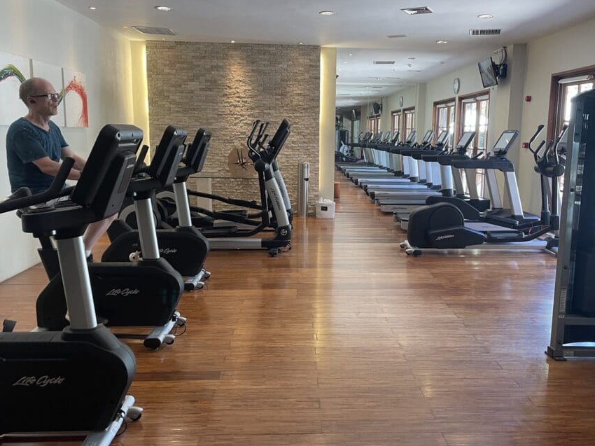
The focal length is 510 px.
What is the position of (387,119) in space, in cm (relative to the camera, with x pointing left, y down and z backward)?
(-349, -401, -1968)

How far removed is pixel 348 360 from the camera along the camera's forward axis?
2916 mm

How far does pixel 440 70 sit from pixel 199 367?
10257 millimetres

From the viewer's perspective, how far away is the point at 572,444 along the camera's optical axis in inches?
82.7

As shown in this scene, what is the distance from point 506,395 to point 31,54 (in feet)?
16.0

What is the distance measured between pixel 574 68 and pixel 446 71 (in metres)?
5.24

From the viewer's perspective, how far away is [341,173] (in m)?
16.9

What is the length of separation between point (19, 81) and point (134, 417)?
3534 mm

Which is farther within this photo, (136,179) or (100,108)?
(100,108)

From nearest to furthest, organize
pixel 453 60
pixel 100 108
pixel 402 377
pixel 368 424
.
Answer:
pixel 368 424
pixel 402 377
pixel 100 108
pixel 453 60

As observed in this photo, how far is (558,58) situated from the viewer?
22.4ft

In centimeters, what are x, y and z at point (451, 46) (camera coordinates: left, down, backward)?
(-244, -280, -803)

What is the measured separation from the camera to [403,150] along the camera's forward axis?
30.0 ft

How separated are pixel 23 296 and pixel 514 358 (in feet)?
11.7

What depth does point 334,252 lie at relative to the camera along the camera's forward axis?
5589mm

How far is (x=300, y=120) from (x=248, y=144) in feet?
8.73

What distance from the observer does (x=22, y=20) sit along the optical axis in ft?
15.6

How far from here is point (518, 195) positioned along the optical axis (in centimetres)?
595

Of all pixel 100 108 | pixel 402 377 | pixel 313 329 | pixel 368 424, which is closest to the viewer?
pixel 368 424

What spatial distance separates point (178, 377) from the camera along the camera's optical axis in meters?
2.71

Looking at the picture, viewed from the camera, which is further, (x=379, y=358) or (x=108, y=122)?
(x=108, y=122)

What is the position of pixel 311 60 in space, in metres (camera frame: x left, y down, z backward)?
(-0.22, -2.50, -7.86)

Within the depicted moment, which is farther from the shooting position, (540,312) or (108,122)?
(108,122)
